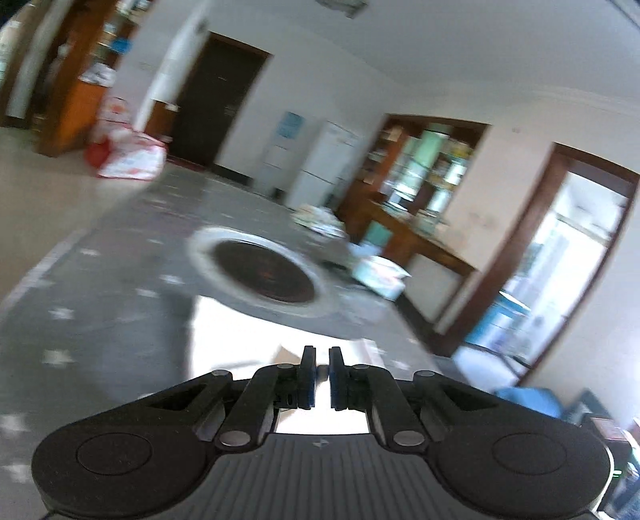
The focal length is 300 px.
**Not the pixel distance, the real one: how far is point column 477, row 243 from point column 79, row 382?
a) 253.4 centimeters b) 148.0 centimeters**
a

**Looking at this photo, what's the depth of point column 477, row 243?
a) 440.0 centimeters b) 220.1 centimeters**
b

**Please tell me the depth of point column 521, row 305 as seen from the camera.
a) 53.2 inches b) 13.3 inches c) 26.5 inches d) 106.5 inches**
d

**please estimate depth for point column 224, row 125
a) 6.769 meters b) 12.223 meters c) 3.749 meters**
c

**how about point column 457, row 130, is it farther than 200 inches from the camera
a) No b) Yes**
a

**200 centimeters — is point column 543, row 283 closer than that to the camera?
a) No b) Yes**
a

